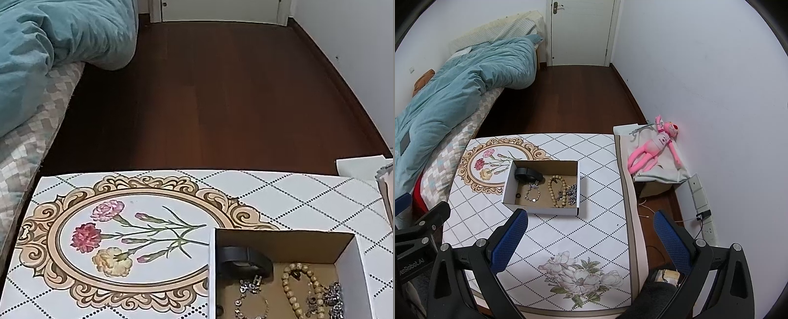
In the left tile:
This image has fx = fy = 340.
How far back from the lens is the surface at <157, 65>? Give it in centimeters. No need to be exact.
171 centimeters
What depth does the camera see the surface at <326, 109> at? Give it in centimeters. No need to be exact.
148 centimeters
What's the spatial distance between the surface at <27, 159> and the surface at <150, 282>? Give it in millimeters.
338 millimeters
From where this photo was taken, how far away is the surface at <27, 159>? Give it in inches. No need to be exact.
22 inches
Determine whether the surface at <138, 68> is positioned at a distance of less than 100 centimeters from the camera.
no
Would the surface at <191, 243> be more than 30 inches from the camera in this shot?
no
